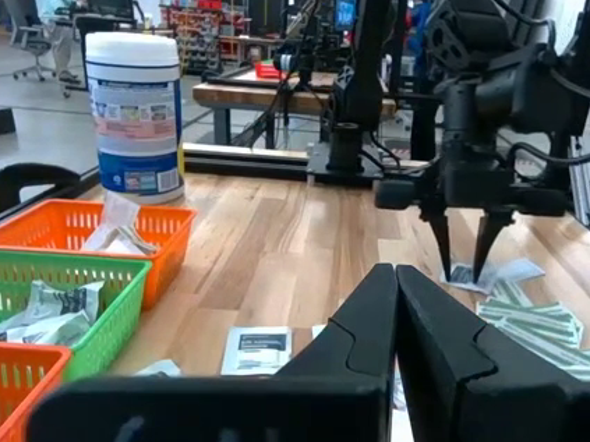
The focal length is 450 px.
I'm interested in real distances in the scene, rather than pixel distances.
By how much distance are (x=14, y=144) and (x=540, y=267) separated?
4.135 meters

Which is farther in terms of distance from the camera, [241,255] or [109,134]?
[109,134]

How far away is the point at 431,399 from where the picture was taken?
71 millimetres

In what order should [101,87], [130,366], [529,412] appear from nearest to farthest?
1. [529,412]
2. [130,366]
3. [101,87]

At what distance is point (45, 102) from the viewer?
516.1 cm

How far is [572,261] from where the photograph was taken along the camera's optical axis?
0.519m

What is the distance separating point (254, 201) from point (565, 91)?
44.0cm

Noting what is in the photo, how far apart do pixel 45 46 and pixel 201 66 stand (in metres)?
1.858

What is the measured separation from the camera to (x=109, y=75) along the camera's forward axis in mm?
587

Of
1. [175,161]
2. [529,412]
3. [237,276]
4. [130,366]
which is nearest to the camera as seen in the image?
[529,412]

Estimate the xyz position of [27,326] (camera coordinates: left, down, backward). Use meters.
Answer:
(0.196, 0.079, -0.365)

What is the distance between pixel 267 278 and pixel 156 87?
300 millimetres

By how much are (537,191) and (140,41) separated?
0.508 metres

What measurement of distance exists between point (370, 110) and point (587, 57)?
34.2cm

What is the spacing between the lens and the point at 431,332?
7.0 cm

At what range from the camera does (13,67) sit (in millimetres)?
5195

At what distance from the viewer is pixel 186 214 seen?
0.490m

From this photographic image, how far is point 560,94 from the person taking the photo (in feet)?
1.156

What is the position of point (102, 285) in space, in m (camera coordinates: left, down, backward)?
(0.155, 0.052, -0.396)

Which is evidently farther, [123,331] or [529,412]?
[123,331]

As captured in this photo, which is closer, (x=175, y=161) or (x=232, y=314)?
(x=232, y=314)

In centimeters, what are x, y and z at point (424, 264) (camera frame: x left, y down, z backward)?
(-15.1, 5.0, -51.1)

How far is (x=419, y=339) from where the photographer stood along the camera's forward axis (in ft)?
0.250
